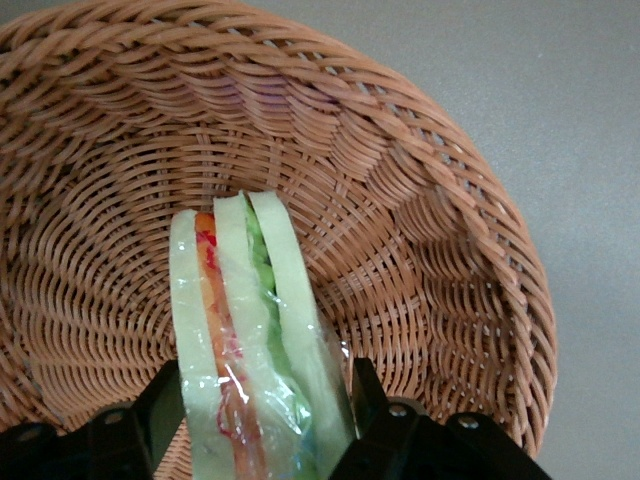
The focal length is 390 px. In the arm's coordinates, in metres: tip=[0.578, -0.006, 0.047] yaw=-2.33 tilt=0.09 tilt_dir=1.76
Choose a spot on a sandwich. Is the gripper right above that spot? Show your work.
Sandwich: at (265, 399)
Spot straight below the gripper: (294, 369)
Offset right in the image: about -0.005 m
Offset up in the image: about 0.014 m, after correcting for the viewing angle (in raw pixels, the point is below the landing spot)
Image right, in the arm's axes = (cos(yaw), sin(yaw)) = (cos(-2.33), sin(-2.33)) = (-0.688, -0.725)
Image up, in the arm's axes = (-sin(yaw), cos(yaw)) = (0.725, -0.688)
Move = offset right * image right + offset up * image up = -0.005 * (-0.688, -0.725) + 0.014 * (0.725, -0.688) = (0.014, -0.006) m
Target = tip + move = (0.578, -0.006) + (0.014, -0.006) = (0.592, -0.012) m
Distance to move = sqrt(0.014^2 + (-0.006)^2) = 0.015 m
Lined up (within 0.02 m)? 0.015 < 0.02, so yes
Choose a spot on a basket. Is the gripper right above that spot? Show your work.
Basket: at (145, 109)
Spot straight below the gripper: (294, 369)
Offset right in the image: about -0.063 m
Offset up in the image: about 0.107 m
Image right, in the arm's axes = (cos(yaw), sin(yaw)) = (cos(-2.33), sin(-2.33)) = (-0.688, -0.725)
Image up, in the arm's axes = (-sin(yaw), cos(yaw)) = (0.725, -0.688)
Move = offset right * image right + offset up * image up = -0.063 * (-0.688, -0.725) + 0.107 * (0.725, -0.688) = (0.121, -0.028) m
Target = tip + move = (0.578, -0.006) + (0.121, -0.028) = (0.699, -0.034) m
Distance to move = sqrt(0.121^2 + (-0.028)^2) = 0.124 m
Lined up (within 0.02 m)? 0.124 >= 0.02, so no
